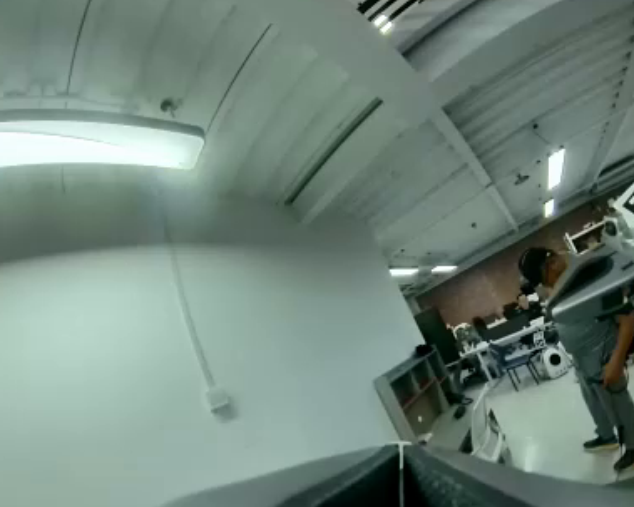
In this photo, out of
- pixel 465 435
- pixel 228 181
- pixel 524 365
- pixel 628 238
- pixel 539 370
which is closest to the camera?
pixel 628 238

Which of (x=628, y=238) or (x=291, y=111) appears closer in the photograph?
(x=628, y=238)

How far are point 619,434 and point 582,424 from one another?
84.3cm

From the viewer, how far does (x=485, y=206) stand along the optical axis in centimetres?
338.8

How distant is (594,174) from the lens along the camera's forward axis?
2.877m

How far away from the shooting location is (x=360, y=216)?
2.733 metres

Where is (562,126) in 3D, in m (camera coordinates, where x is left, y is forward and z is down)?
(-2.454, 1.898, -1.631)

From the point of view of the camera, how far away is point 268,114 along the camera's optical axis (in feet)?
4.689

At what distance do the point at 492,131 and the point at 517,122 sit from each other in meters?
0.293

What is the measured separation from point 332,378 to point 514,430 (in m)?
2.103

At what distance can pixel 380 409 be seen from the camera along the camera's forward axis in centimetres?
144.9

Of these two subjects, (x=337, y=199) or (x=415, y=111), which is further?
(x=337, y=199)

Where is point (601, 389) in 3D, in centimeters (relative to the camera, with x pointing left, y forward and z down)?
(-148.4, 64.3, 65.2)

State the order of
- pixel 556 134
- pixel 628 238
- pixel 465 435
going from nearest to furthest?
pixel 628 238, pixel 465 435, pixel 556 134

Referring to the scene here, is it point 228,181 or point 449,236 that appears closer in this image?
point 228,181

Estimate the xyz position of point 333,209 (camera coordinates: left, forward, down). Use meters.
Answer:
(-0.149, 2.479, -0.412)

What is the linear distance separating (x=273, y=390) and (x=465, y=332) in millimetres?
3701

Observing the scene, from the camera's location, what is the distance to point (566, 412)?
1287 mm

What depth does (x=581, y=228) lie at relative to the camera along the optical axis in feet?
10.671

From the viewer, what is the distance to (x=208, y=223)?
5.262 feet

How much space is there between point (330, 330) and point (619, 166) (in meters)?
5.983

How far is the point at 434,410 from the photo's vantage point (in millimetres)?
1646

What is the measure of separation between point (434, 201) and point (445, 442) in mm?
2617
